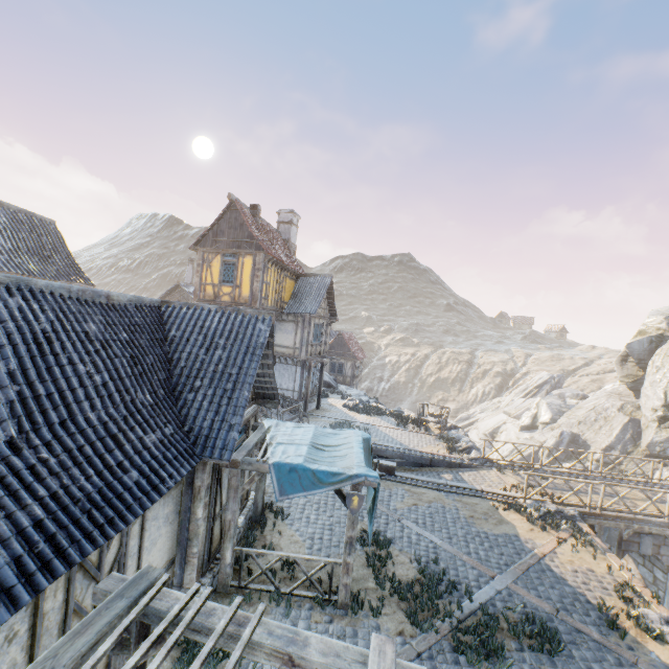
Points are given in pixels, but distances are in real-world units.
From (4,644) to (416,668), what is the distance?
4141 mm

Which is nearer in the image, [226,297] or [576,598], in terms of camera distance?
[576,598]

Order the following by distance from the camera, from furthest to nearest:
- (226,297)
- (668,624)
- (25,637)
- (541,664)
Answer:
(226,297), (668,624), (541,664), (25,637)

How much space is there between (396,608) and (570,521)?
829 centimetres

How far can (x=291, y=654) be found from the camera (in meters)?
3.28

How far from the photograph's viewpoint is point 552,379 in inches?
1822

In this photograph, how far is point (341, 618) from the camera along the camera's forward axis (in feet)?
23.7

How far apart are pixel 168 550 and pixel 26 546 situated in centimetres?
411

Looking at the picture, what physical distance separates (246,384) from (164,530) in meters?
3.17

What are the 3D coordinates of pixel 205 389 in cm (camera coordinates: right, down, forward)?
(-289, 123, 748)

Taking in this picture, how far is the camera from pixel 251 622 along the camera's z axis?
3.46 m

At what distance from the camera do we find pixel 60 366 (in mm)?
5055

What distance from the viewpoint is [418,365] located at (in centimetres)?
7175

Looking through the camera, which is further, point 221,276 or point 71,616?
point 221,276

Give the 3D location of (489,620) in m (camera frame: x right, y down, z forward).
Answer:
(3.49, 6.42, 7.51)

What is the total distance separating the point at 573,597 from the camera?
8648 mm

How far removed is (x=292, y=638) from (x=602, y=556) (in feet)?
39.6

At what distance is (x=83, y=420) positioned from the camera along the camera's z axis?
4.93m

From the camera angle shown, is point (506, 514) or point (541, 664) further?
point (506, 514)

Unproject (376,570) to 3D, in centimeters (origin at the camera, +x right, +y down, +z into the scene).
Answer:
(112, 622, 883)

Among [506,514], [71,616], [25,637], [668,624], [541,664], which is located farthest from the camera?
[506,514]

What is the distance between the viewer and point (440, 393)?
203 ft

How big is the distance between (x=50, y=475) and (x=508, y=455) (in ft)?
138
